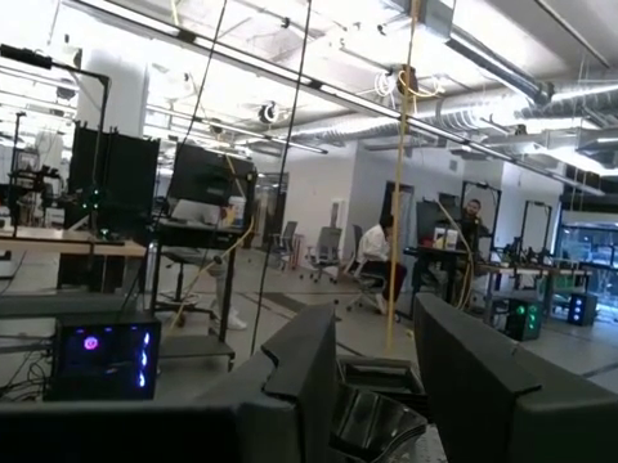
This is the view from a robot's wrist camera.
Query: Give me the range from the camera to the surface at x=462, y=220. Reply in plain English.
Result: Looking through the camera, the surface at x=462, y=220 is about 456 cm away.
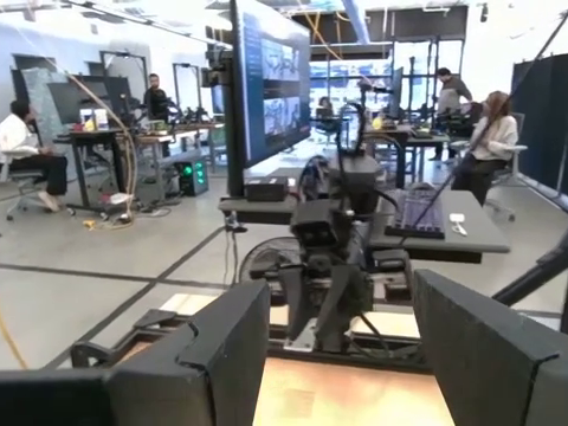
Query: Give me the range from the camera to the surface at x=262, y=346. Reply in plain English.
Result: Looking through the camera, the surface at x=262, y=346 is about 9 cm away.
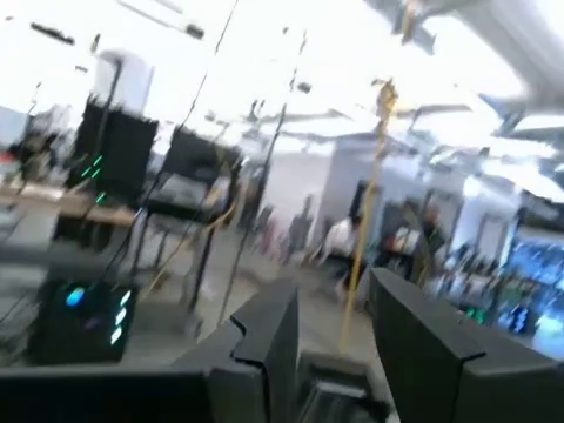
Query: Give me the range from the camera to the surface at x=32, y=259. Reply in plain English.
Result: Looking through the camera, the surface at x=32, y=259 is about 215 cm away.
